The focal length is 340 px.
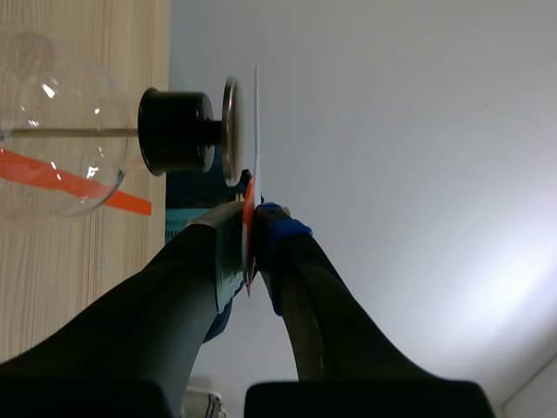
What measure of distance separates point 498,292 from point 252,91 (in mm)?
1301

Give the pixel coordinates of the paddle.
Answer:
[258,131]

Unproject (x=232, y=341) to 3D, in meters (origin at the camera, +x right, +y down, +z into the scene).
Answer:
(-0.247, 0.652, 1.641)

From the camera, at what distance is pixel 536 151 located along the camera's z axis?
3.405 ft

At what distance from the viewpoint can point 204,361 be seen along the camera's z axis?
174.4cm

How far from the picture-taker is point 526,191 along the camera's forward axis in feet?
3.680

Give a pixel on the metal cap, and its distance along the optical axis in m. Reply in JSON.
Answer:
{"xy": [231, 131], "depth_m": 0.145}

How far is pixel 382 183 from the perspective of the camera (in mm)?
1105

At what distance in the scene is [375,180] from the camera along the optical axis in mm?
1100

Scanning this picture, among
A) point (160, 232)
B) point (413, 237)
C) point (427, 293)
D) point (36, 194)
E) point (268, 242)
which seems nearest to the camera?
point (268, 242)

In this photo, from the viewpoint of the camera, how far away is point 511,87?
0.931 meters

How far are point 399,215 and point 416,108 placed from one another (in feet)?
1.249

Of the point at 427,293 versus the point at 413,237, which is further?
the point at 427,293

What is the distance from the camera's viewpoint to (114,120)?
37.6 cm

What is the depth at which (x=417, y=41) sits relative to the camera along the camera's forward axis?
2.843 ft

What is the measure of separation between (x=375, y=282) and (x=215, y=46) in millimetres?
1048

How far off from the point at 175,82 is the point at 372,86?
1.764 feet

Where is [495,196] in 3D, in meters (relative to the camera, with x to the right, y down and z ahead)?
(0.712, -0.036, 1.134)

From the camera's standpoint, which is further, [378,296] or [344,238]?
[378,296]
